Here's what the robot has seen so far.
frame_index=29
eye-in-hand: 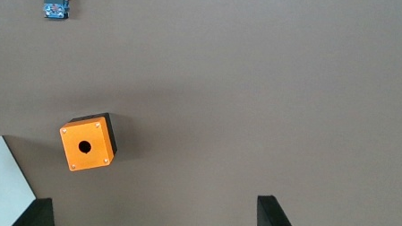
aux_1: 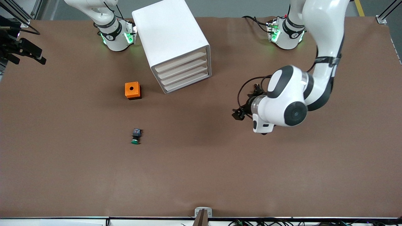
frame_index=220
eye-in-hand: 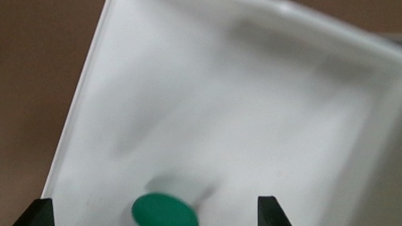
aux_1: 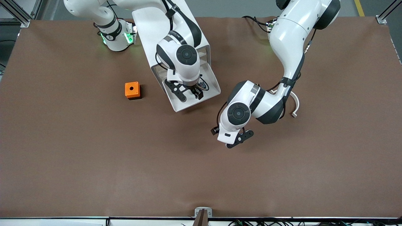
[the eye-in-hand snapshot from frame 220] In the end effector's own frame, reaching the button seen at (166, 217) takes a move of 4 millimeters to the right, 23 millimeters down and 29 millimeters forward.
